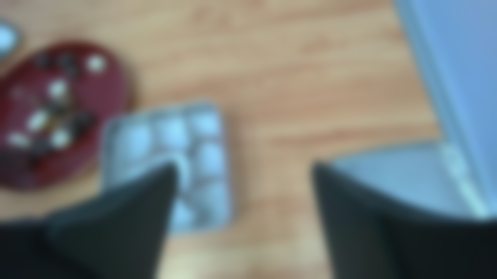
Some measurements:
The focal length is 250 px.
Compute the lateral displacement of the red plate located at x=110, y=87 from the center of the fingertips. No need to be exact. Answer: left by 255mm
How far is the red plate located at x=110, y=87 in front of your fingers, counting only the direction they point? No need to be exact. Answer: 293mm
